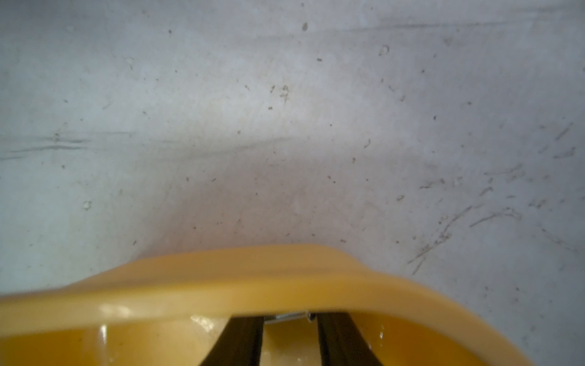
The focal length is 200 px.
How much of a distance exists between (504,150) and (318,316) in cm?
12.1

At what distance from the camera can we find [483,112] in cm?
10.6

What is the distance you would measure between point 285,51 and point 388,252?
108 mm

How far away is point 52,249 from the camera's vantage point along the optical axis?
10.1cm

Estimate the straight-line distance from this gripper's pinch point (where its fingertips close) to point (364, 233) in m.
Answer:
0.05

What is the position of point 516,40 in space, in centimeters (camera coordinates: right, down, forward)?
(11.8, -6.8, 10.6)

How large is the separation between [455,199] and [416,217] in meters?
0.02

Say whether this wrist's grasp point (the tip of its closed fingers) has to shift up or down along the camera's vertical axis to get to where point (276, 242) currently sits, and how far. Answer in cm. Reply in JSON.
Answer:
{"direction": "up", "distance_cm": 2.2}

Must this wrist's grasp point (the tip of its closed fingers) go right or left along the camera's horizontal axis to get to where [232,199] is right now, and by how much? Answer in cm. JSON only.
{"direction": "left", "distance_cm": 2.9}

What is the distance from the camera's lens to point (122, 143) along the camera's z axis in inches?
4.01

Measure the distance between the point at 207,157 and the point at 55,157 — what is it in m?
0.07

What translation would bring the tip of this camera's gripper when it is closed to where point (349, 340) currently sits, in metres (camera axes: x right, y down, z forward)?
(0.018, -0.005, -0.033)

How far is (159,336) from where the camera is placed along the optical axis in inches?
3.84

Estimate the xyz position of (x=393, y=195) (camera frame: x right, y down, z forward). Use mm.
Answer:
(53, 7, 104)

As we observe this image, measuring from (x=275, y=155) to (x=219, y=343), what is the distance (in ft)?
0.24

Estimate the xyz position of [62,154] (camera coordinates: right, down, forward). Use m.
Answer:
(-0.112, -0.012, 0.101)

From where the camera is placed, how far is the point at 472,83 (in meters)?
0.11

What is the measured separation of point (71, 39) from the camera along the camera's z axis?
0.10 metres

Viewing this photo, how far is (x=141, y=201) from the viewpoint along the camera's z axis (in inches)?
4.00

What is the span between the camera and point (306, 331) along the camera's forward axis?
0.10m

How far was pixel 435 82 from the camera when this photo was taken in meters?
0.10

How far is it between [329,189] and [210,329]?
0.278 feet
